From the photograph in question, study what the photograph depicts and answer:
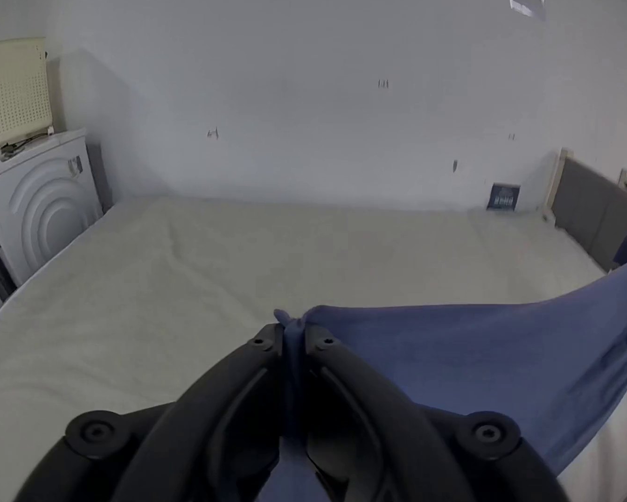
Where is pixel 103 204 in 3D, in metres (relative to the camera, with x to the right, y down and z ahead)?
(-1.123, -0.211, 1.113)

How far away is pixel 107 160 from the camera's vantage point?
97.8cm

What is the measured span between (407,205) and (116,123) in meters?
1.34

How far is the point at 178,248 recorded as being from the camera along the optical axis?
699 mm

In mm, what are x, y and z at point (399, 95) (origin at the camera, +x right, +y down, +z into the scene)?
(324, -547, 818)

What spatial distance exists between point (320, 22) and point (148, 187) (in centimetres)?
102.4

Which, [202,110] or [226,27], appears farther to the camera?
[202,110]

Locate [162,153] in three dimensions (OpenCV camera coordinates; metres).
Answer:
(-0.648, -0.405, 0.963)

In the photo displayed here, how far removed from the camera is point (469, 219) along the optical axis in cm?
94.3

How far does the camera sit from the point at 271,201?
1.07 m

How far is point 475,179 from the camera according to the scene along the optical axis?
98.5 cm

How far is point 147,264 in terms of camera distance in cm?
62.9

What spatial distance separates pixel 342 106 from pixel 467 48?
21.94 inches

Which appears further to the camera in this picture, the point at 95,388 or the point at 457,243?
the point at 457,243

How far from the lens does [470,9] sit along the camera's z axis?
59.2 cm

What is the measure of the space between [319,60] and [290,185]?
49.1 centimetres

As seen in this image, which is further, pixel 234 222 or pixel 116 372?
pixel 234 222

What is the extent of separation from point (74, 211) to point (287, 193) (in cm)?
92.8

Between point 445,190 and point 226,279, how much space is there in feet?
3.02

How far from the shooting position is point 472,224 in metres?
0.92

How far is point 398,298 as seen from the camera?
0.61 metres
